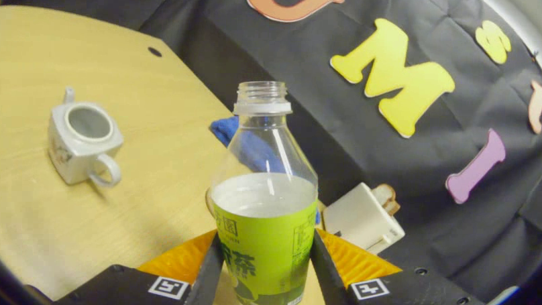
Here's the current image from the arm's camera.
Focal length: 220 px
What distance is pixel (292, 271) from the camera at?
Approx. 11.5 centimeters
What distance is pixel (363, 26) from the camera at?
Approx. 57.7 centimeters
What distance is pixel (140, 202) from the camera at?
Approx. 21.2 centimeters
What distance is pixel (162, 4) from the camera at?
Approx. 74.2 centimeters
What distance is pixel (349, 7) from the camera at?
Approx. 57.9 centimeters
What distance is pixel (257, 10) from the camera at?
Approx. 65.5 centimeters
